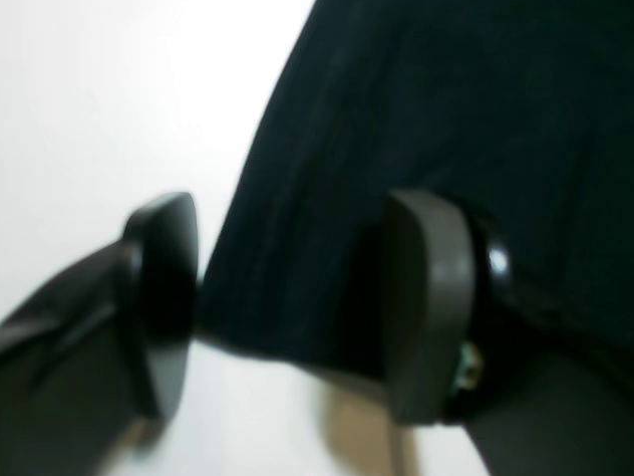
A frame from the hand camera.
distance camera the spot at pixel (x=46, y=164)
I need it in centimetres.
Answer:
11.8 centimetres
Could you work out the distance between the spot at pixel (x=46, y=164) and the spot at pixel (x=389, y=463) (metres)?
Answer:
0.103 metres
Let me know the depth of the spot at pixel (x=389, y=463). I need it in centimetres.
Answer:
12.4 centimetres
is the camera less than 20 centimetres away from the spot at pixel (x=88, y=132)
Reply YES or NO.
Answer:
YES
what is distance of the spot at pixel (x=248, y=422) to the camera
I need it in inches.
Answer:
4.8 inches
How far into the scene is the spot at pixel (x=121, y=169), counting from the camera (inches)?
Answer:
4.8 inches
